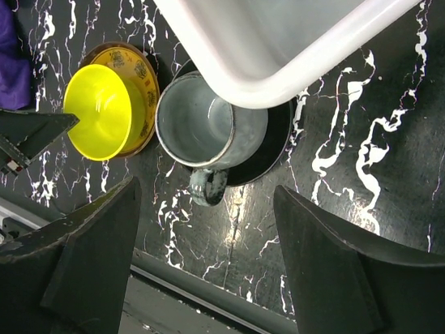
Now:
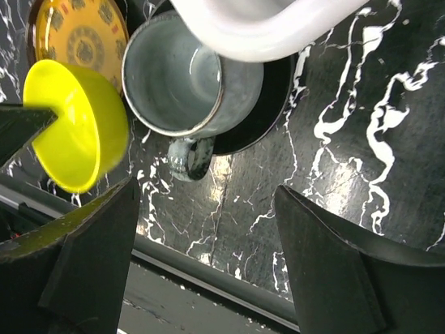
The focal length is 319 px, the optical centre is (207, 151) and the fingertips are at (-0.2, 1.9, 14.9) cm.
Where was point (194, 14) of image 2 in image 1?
[211, 72]
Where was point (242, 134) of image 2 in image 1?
[251, 168]
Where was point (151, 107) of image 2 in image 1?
[177, 144]
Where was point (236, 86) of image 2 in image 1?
[244, 127]
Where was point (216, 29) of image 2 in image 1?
[229, 86]
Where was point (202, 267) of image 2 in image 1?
[216, 292]
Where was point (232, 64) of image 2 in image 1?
[241, 110]
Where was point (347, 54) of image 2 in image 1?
[336, 103]
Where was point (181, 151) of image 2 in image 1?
[201, 179]
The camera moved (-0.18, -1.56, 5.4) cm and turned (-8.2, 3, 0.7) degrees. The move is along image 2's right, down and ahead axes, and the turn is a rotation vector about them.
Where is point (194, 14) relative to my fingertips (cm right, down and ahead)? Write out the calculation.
Match in image 1: (211, 72)
Lens distortion: small
With the camera's turn undone = (211, 72) rotated by (8.2, -3, -0.7) degrees = (193, 21)
Disparity in y = 21 - 14 = 7 px, too small to triangulate
Estimated depth ~ 15.5 cm
Right of the camera = (x - centre x) * depth / focal length = (194 - 207) * 15.5 / 319 = -0.6 cm
Down from the camera = (y - centre y) * depth / focal length = (14 - 151) * 15.5 / 319 = -6.7 cm
From the fingertips = (right, down, depth) - fingertips = (-0.6, -6.7, 15.5) - (-0.2, 1.9, 14.9) = (-0.4, -8.6, 0.6) cm
Between the fingers? no
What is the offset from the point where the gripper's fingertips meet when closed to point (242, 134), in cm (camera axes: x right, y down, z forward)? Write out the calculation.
Match in image 1: (251, 168)
Lens distortion: small
With the camera's turn undone = (251, 168) rotated by (8.2, -3, -0.7) degrees = (234, 122)
Disparity in y = 122 - 134 = -12 px
Pixels from centre = 122 - 151 = -29 px
Depth = (focal length * move down - pixels from centre * move ahead) / disparity = (319 * (-1.56) - (-29) * 5.4) / (-12) = (-497.64 - (-156.6)) / (-12) = -341.04 / (-12) = 28.4 cm
Right of the camera = (x - centre x) * depth / focal length = (242 - 207) * 28.4 / 319 = 3.1 cm
Down from the camera = (y - centre y) * depth / focal length = (134 - 151) * 28.4 / 319 = -1.5 cm
From the fingertips = (right, down, depth) - fingertips = (3.1, -1.5, 28.4) - (-0.2, 1.9, 14.9) = (3.3, -3.4, 13.5) cm
Between the fingers? no
